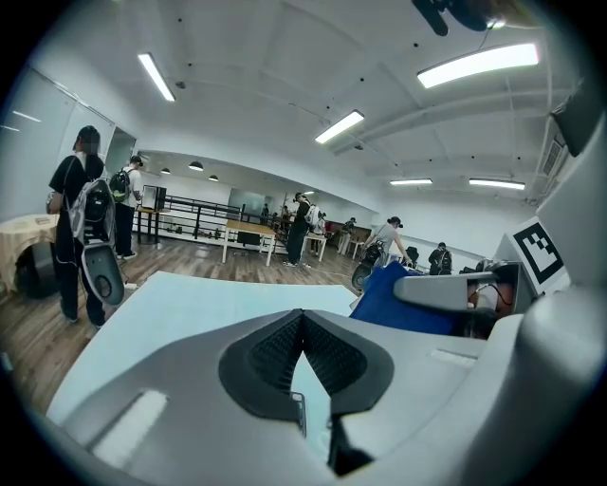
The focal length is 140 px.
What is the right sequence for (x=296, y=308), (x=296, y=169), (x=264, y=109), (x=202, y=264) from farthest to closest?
(x=296, y=169) > (x=264, y=109) > (x=202, y=264) > (x=296, y=308)

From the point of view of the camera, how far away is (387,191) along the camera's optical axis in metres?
5.167

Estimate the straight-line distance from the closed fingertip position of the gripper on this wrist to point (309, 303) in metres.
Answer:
0.654

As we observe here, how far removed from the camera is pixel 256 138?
10.245 ft

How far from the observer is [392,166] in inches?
146.84

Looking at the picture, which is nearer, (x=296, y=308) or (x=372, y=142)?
(x=296, y=308)

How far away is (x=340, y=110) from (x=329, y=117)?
35.1cm

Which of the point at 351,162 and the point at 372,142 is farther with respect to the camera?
the point at 351,162

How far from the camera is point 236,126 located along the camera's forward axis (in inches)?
111.71

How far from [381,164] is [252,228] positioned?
4263 mm

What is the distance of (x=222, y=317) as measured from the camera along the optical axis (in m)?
0.447

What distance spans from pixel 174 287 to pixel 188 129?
4104 millimetres

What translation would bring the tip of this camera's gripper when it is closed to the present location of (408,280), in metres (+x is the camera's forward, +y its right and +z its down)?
(0.010, 0.095, -0.015)

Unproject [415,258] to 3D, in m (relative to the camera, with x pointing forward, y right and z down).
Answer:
(4.029, 3.741, 0.582)

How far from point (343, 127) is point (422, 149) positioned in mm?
2223

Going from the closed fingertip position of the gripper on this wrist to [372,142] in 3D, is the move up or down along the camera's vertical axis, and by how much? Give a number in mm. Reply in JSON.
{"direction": "up", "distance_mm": 2545}

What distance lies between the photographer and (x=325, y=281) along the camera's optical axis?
115.59 inches

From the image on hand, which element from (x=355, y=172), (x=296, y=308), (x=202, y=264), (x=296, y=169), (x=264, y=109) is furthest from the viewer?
(x=355, y=172)

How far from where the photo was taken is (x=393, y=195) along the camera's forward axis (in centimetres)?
496.8

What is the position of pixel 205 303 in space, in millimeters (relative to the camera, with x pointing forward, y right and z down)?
(485, -391, 250)

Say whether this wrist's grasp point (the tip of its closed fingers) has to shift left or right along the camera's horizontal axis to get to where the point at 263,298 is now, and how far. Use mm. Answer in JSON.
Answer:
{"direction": "left", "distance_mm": 198}

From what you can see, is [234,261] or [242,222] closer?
[234,261]

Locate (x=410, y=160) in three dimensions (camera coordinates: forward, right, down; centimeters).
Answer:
(304.3, 288.9, -216.6)

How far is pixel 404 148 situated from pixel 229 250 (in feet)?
16.339

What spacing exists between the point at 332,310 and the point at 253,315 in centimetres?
38.2

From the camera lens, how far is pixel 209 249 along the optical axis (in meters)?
2.964

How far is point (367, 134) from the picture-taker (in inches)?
108.06
